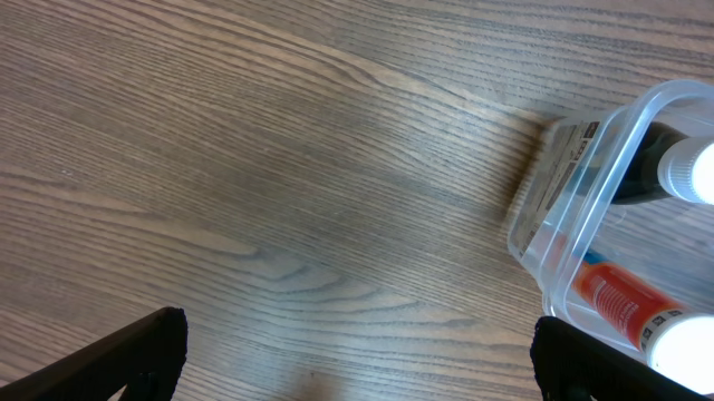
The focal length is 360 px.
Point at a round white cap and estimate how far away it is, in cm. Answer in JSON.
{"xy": [685, 168], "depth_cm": 15.6}
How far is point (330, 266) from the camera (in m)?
0.287
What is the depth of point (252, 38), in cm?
25.7
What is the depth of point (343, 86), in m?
0.261
